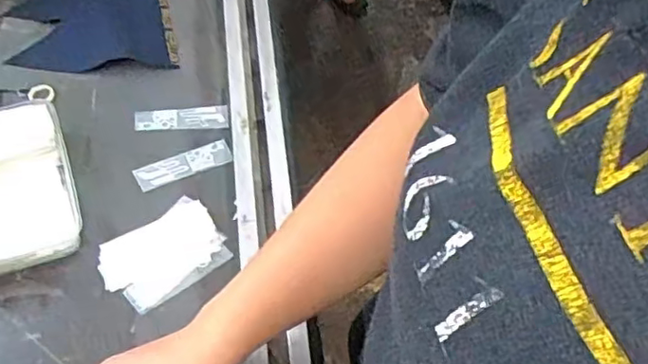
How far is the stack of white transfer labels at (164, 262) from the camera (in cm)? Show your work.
Endpoints: (106, 290), (215, 225)
Physical span ≈ 11.4 cm
Apparent span = √((215 − 106)² + (290 − 225)²) = 127 px
Focal length ≈ 600 px
Distance = focal length × physical span ÷ apparent span = 600 × 11.4 ÷ 127 = 53.9 cm
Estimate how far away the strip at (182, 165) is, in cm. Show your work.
Endpoints: (136, 182), (230, 150)
Physical span ≈ 9.7 cm
Apparent span = √((230 − 136)² + (182 − 150)²) = 99 px
Distance = focal length × physical span ÷ apparent span = 600 × 9.7 ÷ 99 = 58.8 cm
